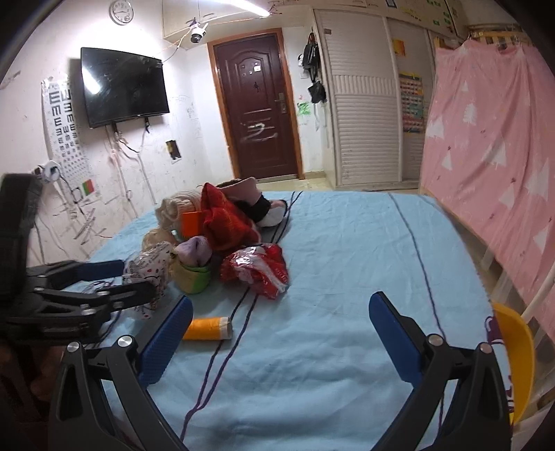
<question>I need to know: is the red plastic wrapper at (257, 269) over 86 millimetres from the camera?</question>
<answer>Yep</answer>
<question>Any orange roll in view?</question>
<answer>Yep</answer>
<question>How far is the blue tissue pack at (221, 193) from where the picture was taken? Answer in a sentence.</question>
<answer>This image doesn't seem to have a blue tissue pack in it.</answer>
